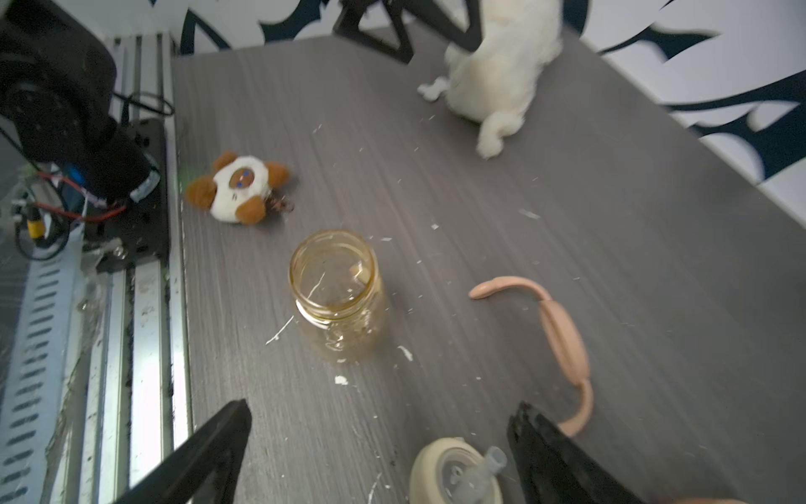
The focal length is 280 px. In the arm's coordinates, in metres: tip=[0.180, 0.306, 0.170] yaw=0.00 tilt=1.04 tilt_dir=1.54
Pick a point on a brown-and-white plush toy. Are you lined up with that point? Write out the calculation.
Brown-and-white plush toy: at (233, 193)
Where the gripper would land if it went straight down: (379, 435)
Error right in the image ≈ -0.149 m
Error up in the image ≈ 0.189 m
Image right, in the arm's axes = (cos(yaw), sin(yaw)) = (cos(0.00), sin(0.00)) = (1.000, 0.000)
Image up, in the arm's axes = (-sin(yaw), cos(yaw)) = (0.000, 1.000)
Move = error right × image right + error up × image up = -0.149 × (1.000, 0.000) + 0.189 × (0.000, 1.000) = (-0.149, 0.189) m
Target = tip + move = (0.180, 0.306) + (-0.149, 0.189) = (0.031, 0.495) m
Length of the move = √((-0.149)² + 0.189²) = 0.241 m
Lined up (within 0.02 m)? 0.241 ≥ 0.02, so no
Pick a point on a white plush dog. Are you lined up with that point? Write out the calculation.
White plush dog: at (488, 86)
Where the gripper would land if it went straight down: (379, 435)
Error right in the image ≈ 0.118 m
Error up in the image ≈ 0.322 m
Image right, in the arm's axes = (cos(yaw), sin(yaw)) = (cos(0.00), sin(0.00)) = (1.000, 0.000)
Image up, in the arm's axes = (-sin(yaw), cos(yaw)) = (0.000, 1.000)
Move = error right × image right + error up × image up = 0.118 × (1.000, 0.000) + 0.322 × (0.000, 1.000) = (0.118, 0.322) m
Target = tip + move = (0.180, 0.306) + (0.118, 0.322) = (0.298, 0.628) m
Length of the move = √(0.118² + 0.322²) = 0.343 m
Lined up (within 0.02 m)? 0.343 ≥ 0.02, so no
